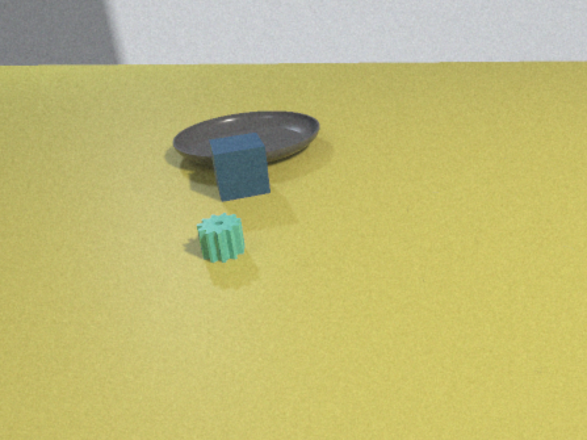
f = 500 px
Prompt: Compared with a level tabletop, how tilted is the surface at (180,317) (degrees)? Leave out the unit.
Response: 0

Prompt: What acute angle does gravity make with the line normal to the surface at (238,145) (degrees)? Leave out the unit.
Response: 2

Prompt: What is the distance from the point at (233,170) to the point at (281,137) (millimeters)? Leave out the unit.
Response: 145

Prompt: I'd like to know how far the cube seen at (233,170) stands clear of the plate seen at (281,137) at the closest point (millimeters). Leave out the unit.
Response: 5

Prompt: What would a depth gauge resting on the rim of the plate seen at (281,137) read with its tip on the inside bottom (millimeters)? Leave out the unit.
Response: 15

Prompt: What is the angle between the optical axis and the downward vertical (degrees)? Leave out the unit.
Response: 63

